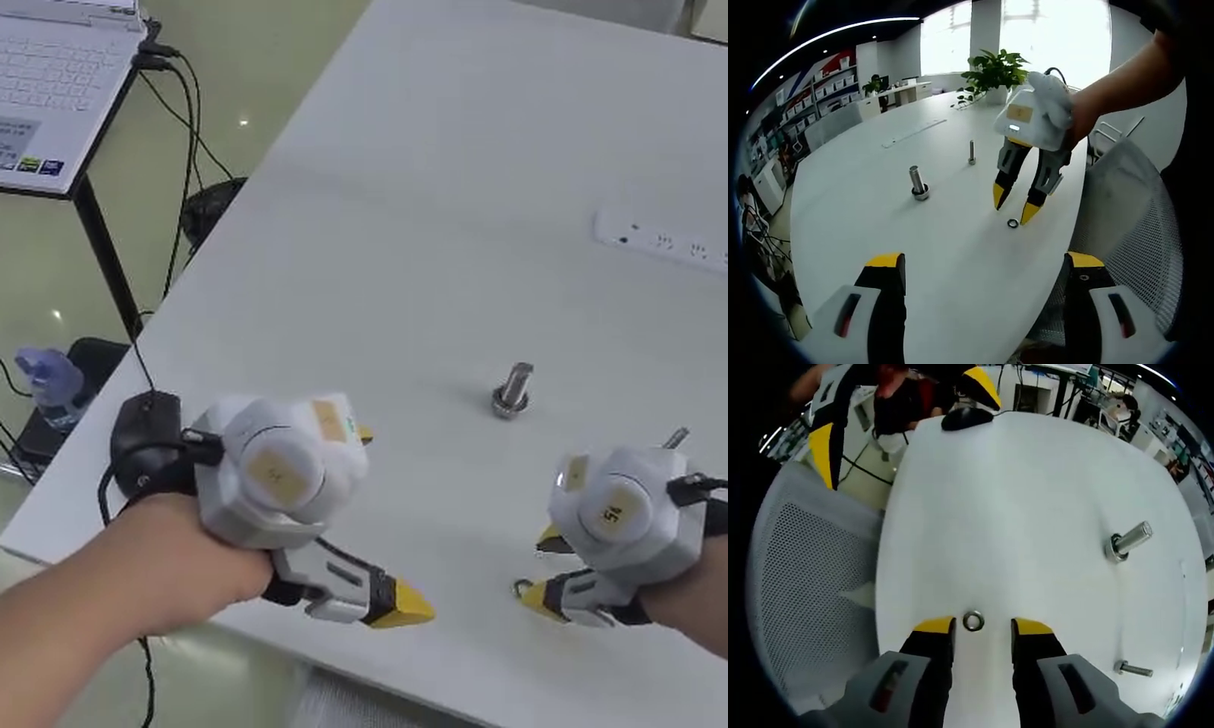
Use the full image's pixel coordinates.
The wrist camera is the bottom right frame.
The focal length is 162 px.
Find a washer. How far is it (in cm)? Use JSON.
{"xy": [973, 622], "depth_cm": 13.1}
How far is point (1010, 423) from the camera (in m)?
0.253
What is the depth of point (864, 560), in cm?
16.0
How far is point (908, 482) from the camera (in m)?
0.195
